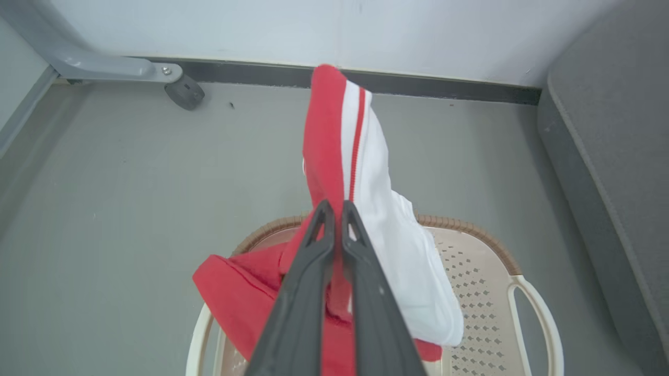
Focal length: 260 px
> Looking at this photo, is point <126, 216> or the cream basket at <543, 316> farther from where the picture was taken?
point <126, 216>
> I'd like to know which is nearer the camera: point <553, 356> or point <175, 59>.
point <553, 356>
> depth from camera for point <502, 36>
44.0cm
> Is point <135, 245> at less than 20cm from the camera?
no
